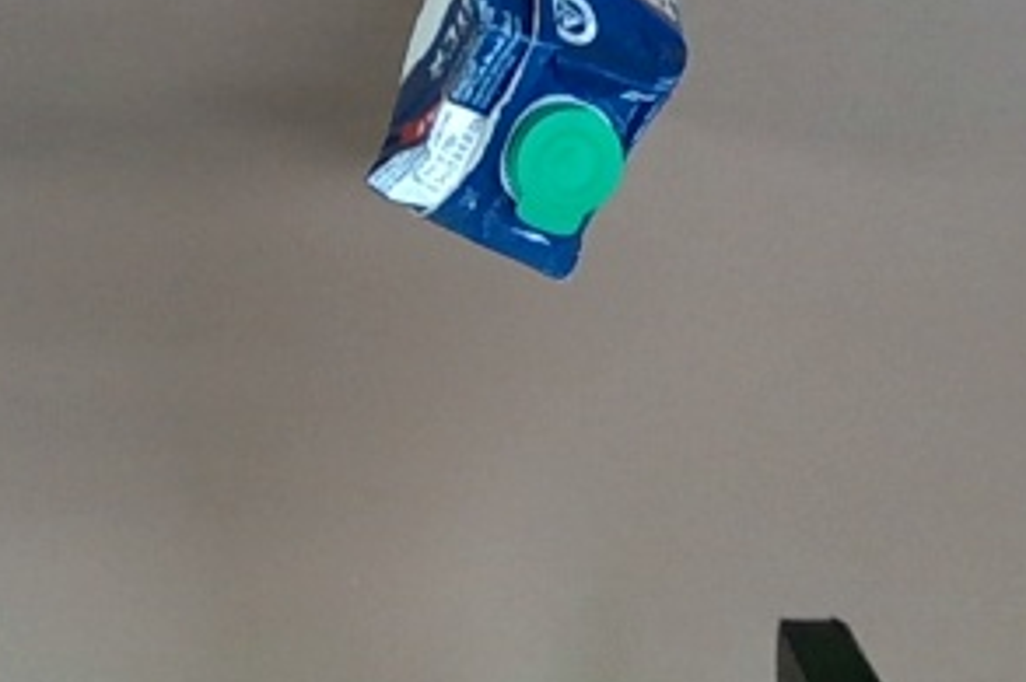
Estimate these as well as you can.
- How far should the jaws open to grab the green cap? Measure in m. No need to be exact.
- 0.03 m.
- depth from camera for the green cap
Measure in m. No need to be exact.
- 0.37 m.
